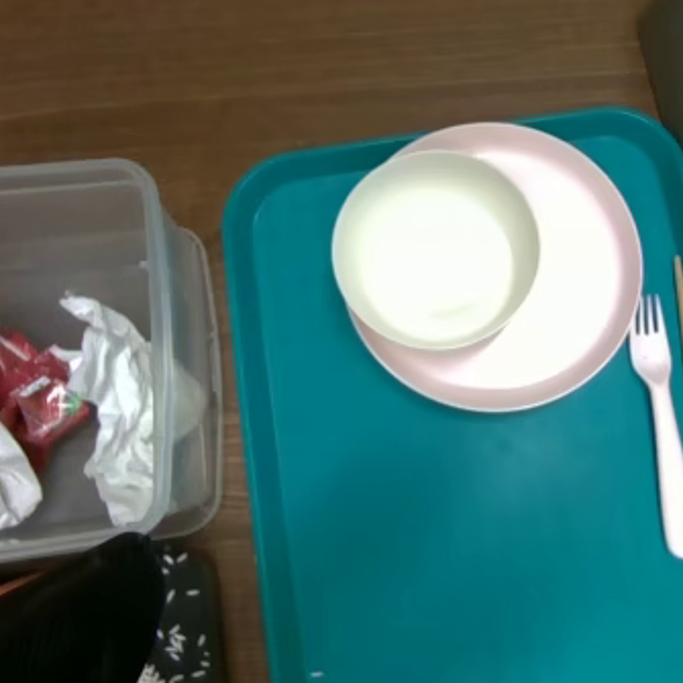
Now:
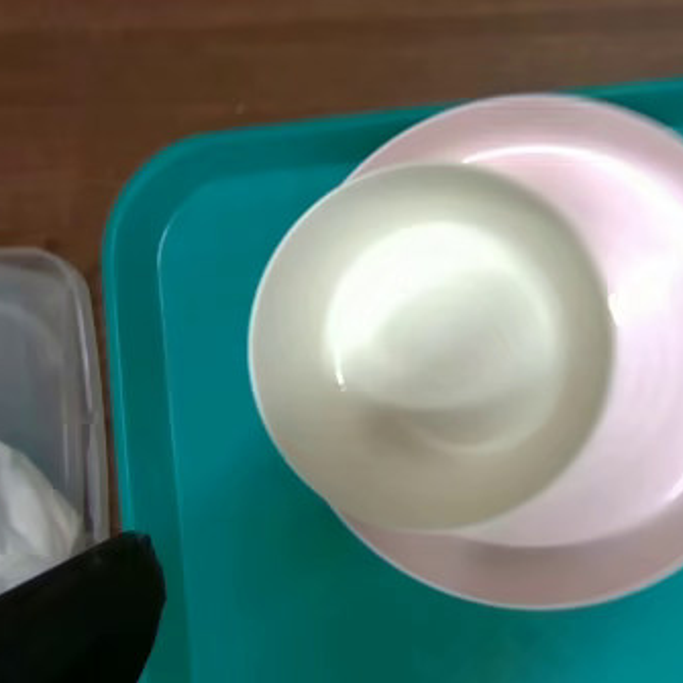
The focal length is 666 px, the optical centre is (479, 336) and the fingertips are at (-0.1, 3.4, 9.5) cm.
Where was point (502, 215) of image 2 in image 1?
[473, 181]
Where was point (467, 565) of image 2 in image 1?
[458, 389]
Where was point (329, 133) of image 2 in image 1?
[357, 149]
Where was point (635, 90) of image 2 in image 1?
[538, 120]
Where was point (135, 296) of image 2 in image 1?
[242, 250]
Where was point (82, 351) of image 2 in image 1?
[207, 290]
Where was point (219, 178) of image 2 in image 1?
[289, 180]
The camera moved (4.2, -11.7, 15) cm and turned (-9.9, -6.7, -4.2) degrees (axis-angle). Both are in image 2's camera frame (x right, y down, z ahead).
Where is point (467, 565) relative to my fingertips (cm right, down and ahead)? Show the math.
In image 1: (458, 389)
Lens distortion: small
With the camera's turn undone = (458, 389) rotated by (9.9, 6.7, 4.2) degrees = (537, 275)
Shift in y = 275 - 565 = -290 px
Pixels from centre = 275 - 336 = -61 px
Depth = (focal length · move down - pixels from centre · move ahead) / shift = (666 · (-11.7) - (-61) · 15) / (-290) = (-7792.2 - (-915)) / (-290) = -6877.2 / (-290) = 23.7 cm
Right of the camera = (x - centre x) · depth / focal length = (467 - 479) · 23.7 / 666 = -0.4 cm
Down from the camera = (y - centre y) · depth / focal length = (565 - 336) · 23.7 / 666 = 8.1 cm
Offset = (right, down, depth) - fingertips = (-0.4, 8.1, 23.7) - (-0.1, 3.4, 9.5) = (-0.3, 4.7, 14.2) cm
Is that point where the fingertips would close? no
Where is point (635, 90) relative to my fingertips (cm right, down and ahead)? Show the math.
In image 1: (538, 120)
Lens distortion: small
With the camera's turn undone = (538, 120) rotated by (9.9, 6.7, 4.2) degrees = (647, -14)
Shift in y = -14 - 90 = -104 px
Pixels from centre = -14 - 336 = -350 px
Depth = (focal length · move down - pixels from centre · move ahead) / shift = (666 · (-11.7) - (-350) · 15) / (-104) = (-7792.2 - (-5250)) / (-104) = -2542.2 / (-104) = 24.4 cm
Right of the camera = (x - centre x) · depth / focal length = (635 - 479) · 24.4 / 666 = 5.7 cm
Down from the camera = (y - centre y) · depth / focal length = (90 - 336) · 24.4 / 666 = -9.0 cm
Offset = (right, down, depth) - fingertips = (5.7, -9.0, 24.4) - (-0.1, 3.4, 9.5) = (5.8, -12.4, 14.9) cm
Is that point where the fingertips would close? no
